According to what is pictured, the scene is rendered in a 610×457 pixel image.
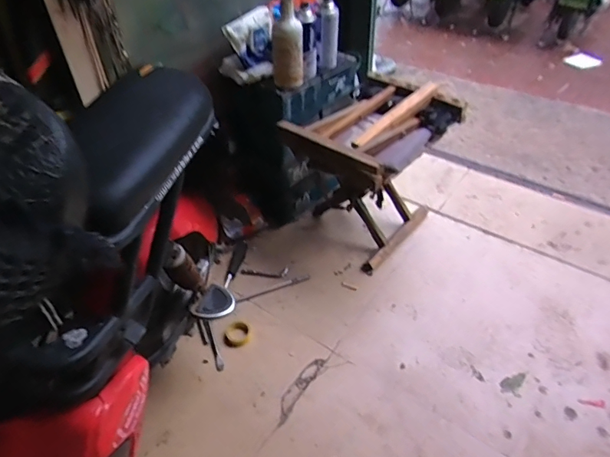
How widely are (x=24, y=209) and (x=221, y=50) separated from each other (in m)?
0.883

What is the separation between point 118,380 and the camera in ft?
1.891

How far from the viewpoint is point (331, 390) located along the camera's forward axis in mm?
895

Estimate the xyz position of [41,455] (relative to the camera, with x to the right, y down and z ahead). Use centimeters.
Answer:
(-31.2, 26.9, 50.8)

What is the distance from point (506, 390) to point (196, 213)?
73.3cm

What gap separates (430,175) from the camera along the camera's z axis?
1.484 m

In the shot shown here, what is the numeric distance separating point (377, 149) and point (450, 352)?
19.64 inches

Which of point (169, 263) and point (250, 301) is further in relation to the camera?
point (250, 301)

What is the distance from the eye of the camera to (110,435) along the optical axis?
537 millimetres

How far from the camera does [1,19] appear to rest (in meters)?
0.768

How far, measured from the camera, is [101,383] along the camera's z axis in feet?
1.775

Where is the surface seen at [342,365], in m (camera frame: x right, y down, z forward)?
(0.082, 0.296, 0.936)

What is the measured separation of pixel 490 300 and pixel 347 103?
650 mm

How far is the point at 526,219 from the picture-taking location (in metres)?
1.351

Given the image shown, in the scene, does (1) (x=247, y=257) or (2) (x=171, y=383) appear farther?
(1) (x=247, y=257)

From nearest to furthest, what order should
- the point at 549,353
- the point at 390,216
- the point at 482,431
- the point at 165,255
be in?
the point at 165,255 < the point at 482,431 < the point at 549,353 < the point at 390,216

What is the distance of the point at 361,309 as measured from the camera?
1.040m

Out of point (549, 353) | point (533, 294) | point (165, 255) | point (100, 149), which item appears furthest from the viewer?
point (533, 294)

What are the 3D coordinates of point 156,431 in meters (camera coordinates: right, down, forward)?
(-0.283, 0.388, 0.824)

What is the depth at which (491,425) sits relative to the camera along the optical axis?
85.6 cm

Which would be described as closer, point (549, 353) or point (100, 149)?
point (100, 149)

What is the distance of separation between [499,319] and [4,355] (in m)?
0.974

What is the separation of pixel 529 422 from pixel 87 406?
0.802 m
